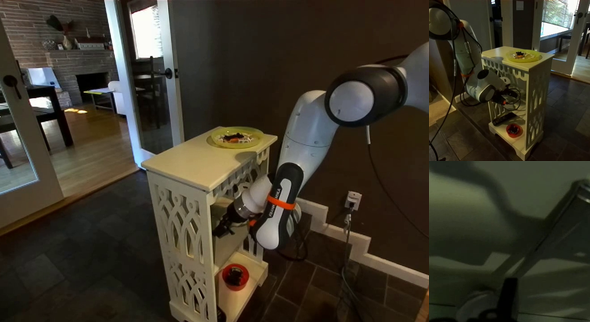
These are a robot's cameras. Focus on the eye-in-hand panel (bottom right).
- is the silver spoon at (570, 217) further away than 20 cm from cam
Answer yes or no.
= No.
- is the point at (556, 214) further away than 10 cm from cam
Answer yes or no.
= Yes.
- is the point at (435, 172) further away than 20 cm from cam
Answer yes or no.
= No.
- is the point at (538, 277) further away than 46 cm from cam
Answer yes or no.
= No.
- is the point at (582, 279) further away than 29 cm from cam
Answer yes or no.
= No.
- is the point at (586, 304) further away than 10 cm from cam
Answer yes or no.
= Yes.
